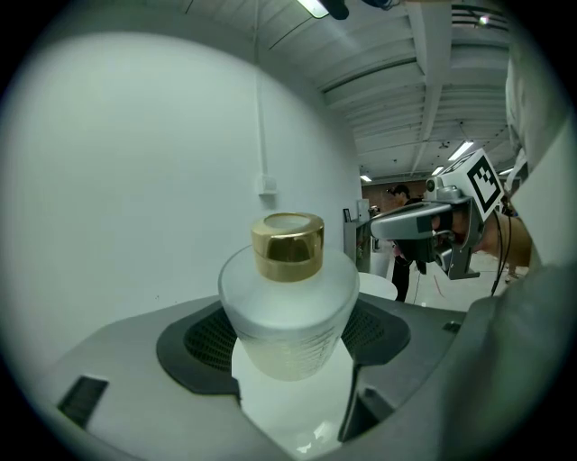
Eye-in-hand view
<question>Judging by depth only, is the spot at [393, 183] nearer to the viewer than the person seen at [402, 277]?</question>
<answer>No</answer>
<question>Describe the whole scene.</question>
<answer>A frosted, pale bottle with a shiny gold cap sits between the dark pads of a grey gripper, in front of a plain white wall. On the right, there is a device with a black and white square marker on it, and a person in dark clothes stands further back. The room has a white ceiling with beams and bright strip lights.</answer>
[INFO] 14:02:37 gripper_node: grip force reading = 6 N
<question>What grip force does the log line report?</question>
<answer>The log line reports a grip force of 6 N.</answer>
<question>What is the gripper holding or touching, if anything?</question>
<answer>A frosted bottle with a gold cap</answer>
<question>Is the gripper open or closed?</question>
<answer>Partly open, around an object</answer>
